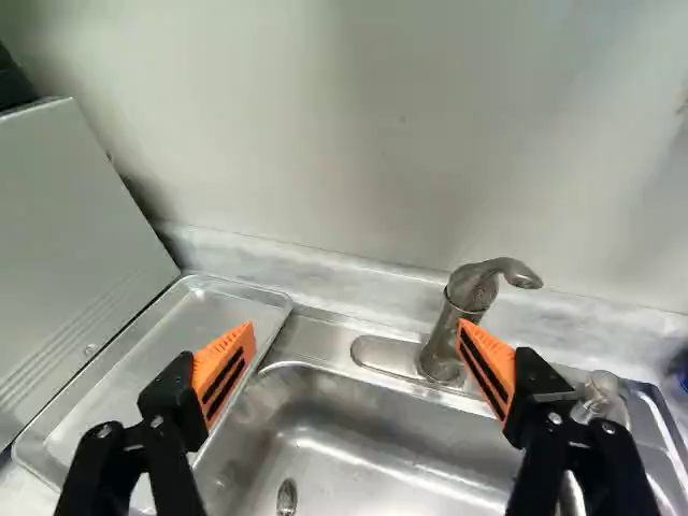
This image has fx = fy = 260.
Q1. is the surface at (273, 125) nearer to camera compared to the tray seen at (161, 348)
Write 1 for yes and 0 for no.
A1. 1

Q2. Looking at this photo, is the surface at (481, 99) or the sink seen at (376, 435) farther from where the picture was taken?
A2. That's the sink seen at (376, 435).

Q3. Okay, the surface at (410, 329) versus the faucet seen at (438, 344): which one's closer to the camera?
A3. Looks like the faucet seen at (438, 344).

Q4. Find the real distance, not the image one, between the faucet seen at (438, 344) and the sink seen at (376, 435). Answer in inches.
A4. The distance is about 9.4 inches.

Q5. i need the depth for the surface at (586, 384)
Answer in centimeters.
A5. The depth is 30.8 centimeters.

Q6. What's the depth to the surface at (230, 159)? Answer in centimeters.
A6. The camera is 35.8 centimeters from the surface at (230, 159).

